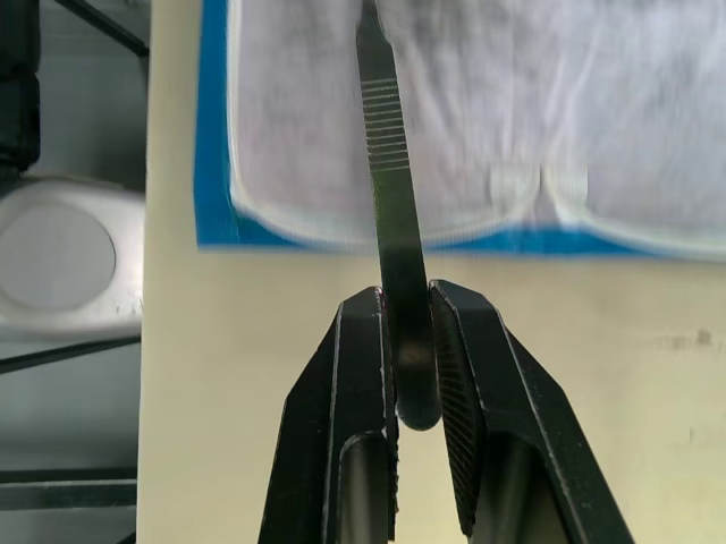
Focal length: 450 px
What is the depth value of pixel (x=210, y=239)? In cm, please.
11.9 cm
